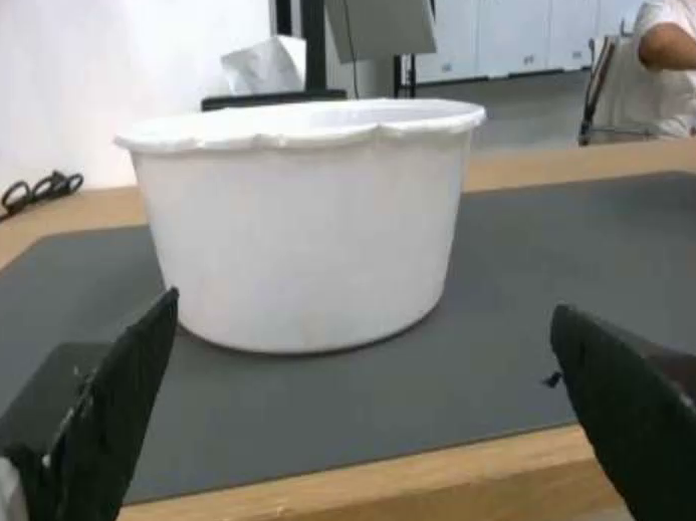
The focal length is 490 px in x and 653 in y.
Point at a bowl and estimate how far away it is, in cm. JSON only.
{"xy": [299, 239], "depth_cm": 23.9}
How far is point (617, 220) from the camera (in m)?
0.462
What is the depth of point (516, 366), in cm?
25.0
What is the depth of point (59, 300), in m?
0.358
